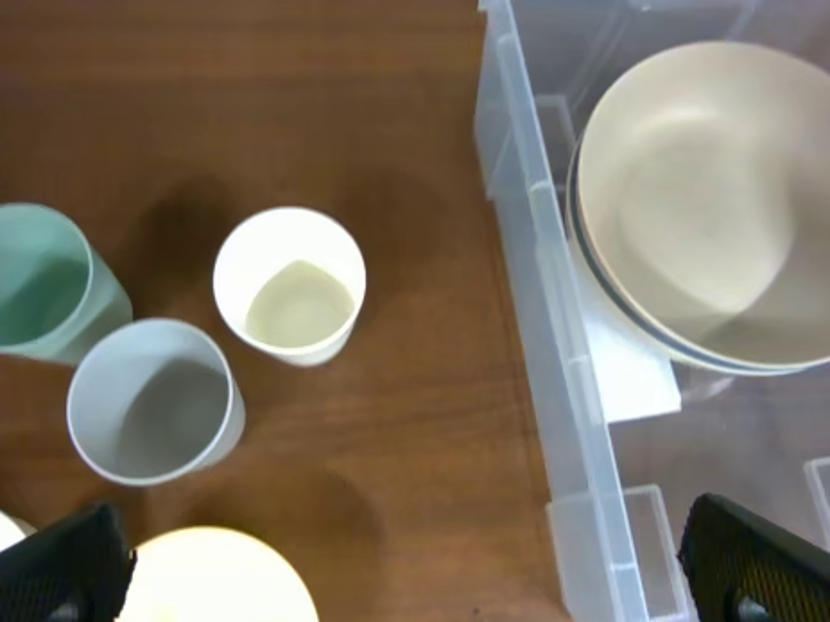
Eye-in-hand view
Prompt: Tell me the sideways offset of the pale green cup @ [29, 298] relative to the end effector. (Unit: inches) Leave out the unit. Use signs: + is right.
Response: -9.0

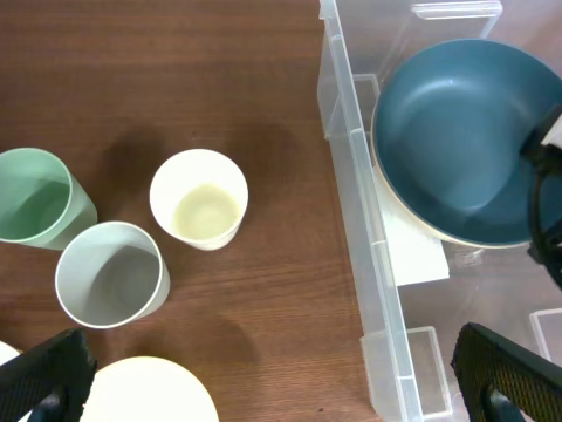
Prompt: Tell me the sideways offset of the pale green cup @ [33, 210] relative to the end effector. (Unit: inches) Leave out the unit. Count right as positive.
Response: -9.0

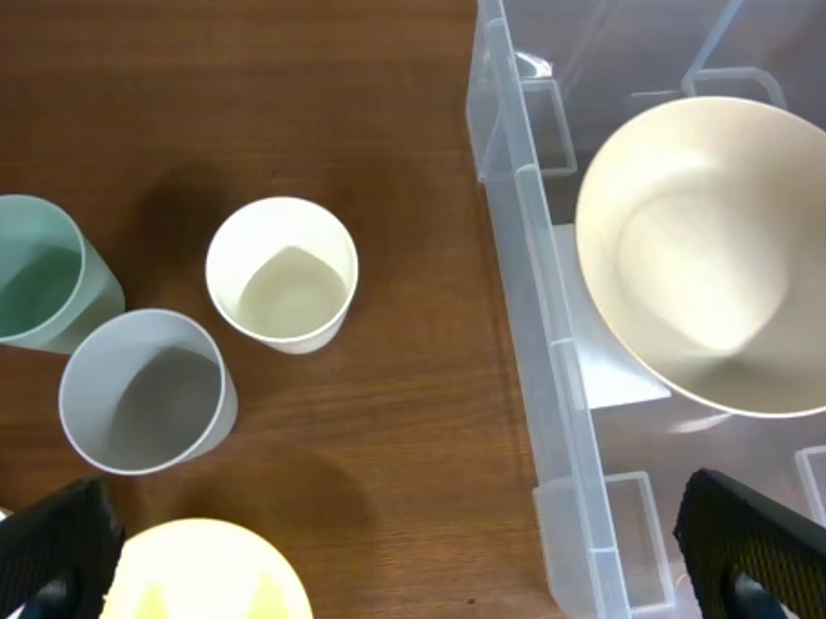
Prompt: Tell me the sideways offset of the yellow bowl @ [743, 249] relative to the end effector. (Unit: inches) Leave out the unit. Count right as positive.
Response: 8.7

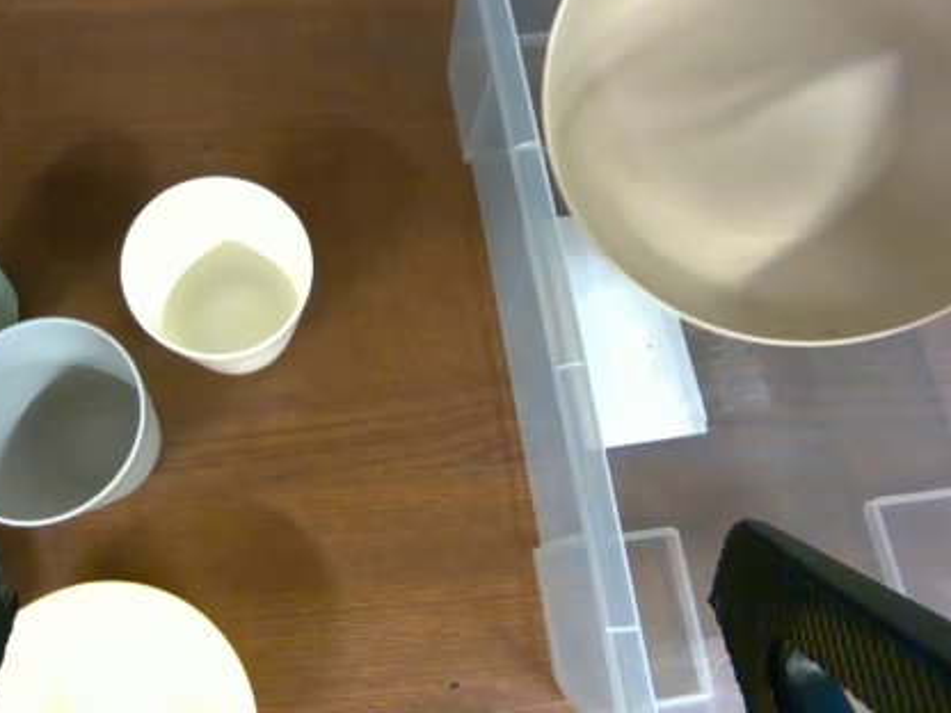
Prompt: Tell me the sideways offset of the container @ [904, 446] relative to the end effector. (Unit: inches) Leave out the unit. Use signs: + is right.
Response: 10.9

